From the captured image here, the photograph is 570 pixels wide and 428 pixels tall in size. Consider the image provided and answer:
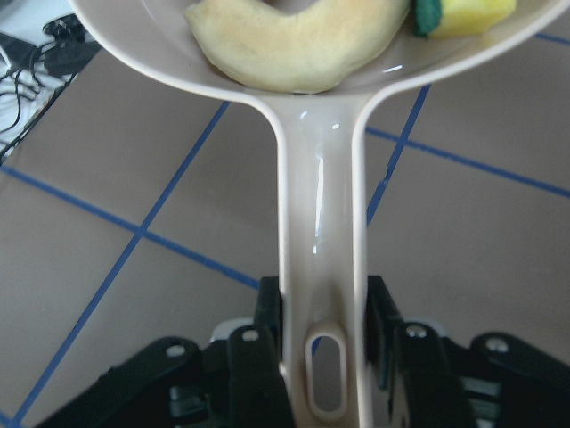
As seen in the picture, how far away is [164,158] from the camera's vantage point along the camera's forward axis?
54.7cm

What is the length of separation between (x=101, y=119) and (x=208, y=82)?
48.9 centimetres

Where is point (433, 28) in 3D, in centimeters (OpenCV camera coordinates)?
(5.9, -7.7, 17.3)

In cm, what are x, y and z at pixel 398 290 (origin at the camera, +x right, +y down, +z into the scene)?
(11.4, 8.4, 44.8)

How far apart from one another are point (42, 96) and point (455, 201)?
1.991ft

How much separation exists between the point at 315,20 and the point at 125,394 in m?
0.157

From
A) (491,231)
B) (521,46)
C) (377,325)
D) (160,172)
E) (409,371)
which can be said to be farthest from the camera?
(521,46)

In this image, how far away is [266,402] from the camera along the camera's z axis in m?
0.084

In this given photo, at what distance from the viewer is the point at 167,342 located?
0.107 m

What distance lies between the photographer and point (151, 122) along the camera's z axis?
0.576 meters

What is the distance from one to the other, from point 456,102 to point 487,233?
7.46 inches

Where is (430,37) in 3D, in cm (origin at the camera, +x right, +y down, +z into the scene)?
(6.0, -7.6, 18.1)

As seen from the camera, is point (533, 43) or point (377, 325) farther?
point (533, 43)

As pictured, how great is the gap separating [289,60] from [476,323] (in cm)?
36.1

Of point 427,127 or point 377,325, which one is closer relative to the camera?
point 377,325

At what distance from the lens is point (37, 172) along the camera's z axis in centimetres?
55.3

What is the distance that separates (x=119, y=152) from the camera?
21.91 inches

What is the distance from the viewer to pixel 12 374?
1.436ft

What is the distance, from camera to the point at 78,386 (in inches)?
16.86

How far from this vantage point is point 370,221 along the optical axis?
19.14 inches

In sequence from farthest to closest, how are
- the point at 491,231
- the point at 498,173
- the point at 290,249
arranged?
the point at 498,173 > the point at 491,231 > the point at 290,249

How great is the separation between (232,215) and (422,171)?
0.238 meters

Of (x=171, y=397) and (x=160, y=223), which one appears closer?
(x=171, y=397)
